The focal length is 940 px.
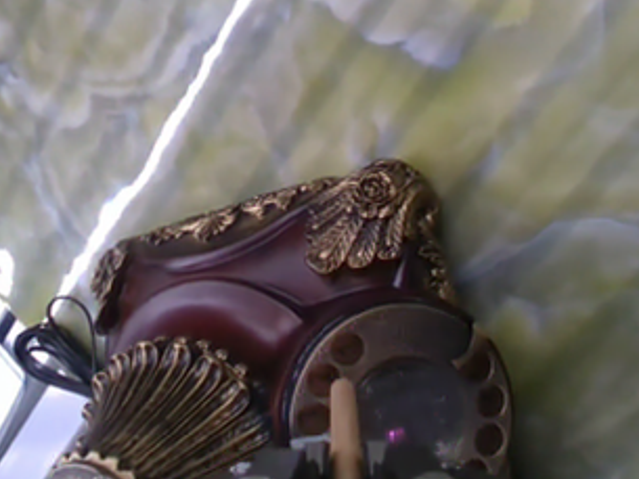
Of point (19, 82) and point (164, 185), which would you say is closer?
point (164, 185)

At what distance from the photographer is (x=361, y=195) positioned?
382mm

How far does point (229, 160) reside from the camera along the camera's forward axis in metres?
0.461

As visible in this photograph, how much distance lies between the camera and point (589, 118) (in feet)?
1.209

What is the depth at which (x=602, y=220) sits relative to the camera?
375mm

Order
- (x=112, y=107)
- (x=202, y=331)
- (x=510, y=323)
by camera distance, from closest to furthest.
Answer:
(x=202, y=331), (x=510, y=323), (x=112, y=107)

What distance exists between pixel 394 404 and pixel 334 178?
108mm

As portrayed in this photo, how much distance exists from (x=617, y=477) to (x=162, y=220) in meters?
0.250

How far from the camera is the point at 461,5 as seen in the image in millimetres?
385

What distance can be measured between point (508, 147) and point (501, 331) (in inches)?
3.16

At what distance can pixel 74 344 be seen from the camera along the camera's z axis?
53.1 cm

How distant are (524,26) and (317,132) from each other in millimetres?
108

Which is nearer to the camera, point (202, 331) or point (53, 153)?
point (202, 331)

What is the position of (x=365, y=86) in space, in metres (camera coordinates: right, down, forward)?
(0.020, -0.068, 0.415)

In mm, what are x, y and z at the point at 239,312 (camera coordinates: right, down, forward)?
(-32, 29, 380)

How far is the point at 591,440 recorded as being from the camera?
1.301 feet

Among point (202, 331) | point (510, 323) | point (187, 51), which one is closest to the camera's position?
point (202, 331)

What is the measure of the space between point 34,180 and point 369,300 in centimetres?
25.2

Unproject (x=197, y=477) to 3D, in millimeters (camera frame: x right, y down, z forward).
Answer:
(-42, 83, 336)

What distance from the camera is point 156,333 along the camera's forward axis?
0.388 meters

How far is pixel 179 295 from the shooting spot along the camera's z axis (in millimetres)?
399

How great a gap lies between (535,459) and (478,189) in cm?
12.0

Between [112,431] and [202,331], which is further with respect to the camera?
[202,331]
